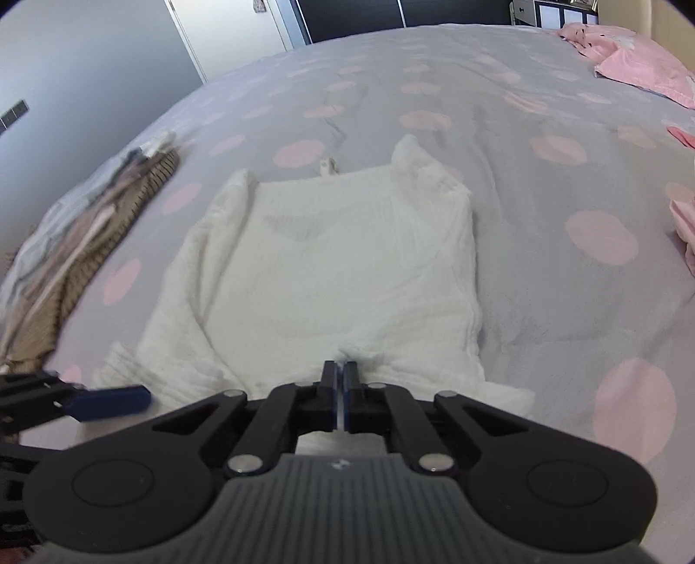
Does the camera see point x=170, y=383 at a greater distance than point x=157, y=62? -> no
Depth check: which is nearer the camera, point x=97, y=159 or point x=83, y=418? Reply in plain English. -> I'd say point x=83, y=418.
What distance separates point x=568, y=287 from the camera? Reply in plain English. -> Point x=568, y=287 sits about 190mm away.
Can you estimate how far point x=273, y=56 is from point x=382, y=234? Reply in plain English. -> They're about 1419mm apart.
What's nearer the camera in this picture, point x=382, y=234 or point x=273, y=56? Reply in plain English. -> Point x=382, y=234, I think.
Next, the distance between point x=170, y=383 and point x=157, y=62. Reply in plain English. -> Roughly 2588mm.
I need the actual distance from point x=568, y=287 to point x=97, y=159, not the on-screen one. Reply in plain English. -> roughly 2167mm
